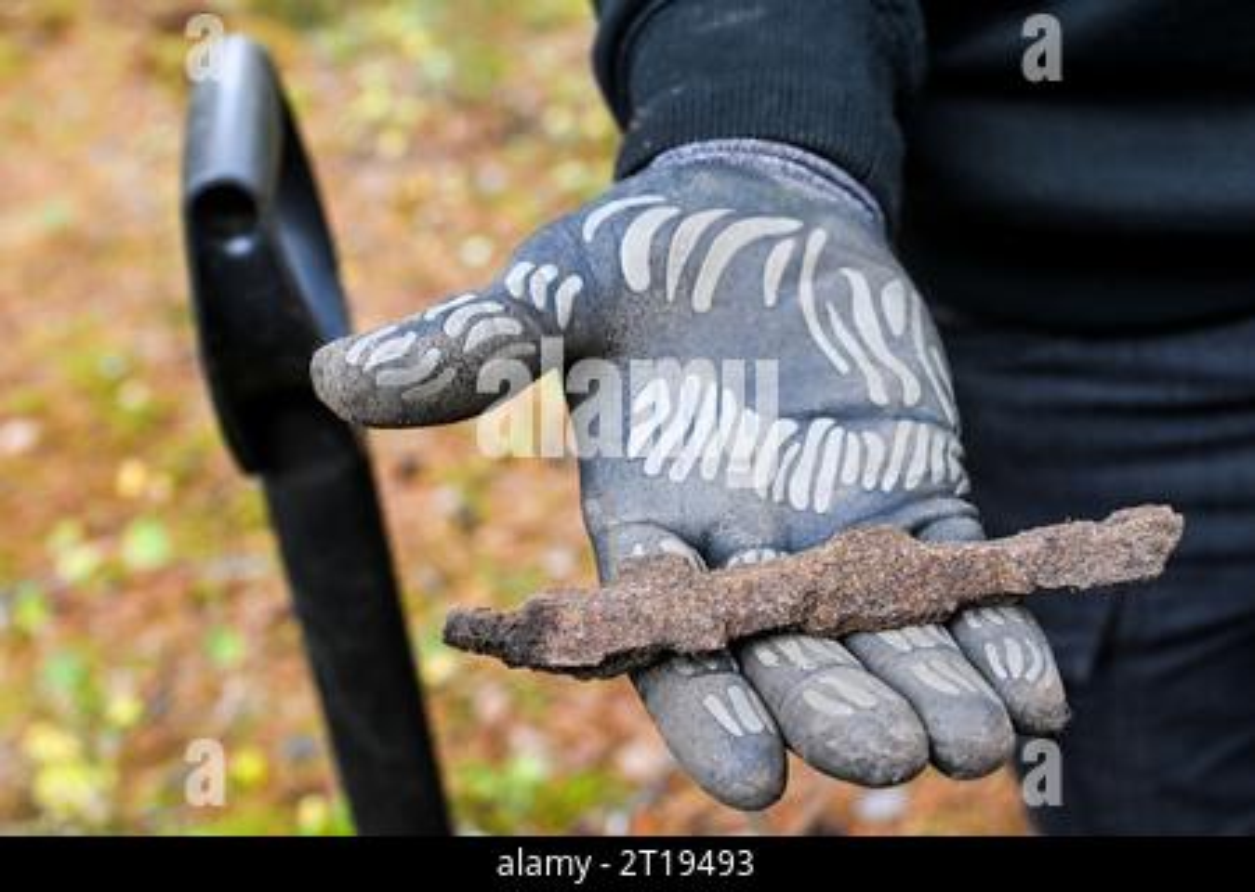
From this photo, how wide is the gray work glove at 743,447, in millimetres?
~105 millimetres
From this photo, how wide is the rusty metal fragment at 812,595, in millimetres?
~19 millimetres
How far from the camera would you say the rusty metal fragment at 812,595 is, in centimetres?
~54.9 centimetres
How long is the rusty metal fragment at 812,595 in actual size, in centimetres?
~18.1 centimetres
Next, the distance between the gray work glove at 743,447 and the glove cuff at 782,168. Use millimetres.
~83 millimetres
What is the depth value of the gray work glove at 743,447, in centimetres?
~57.8 centimetres
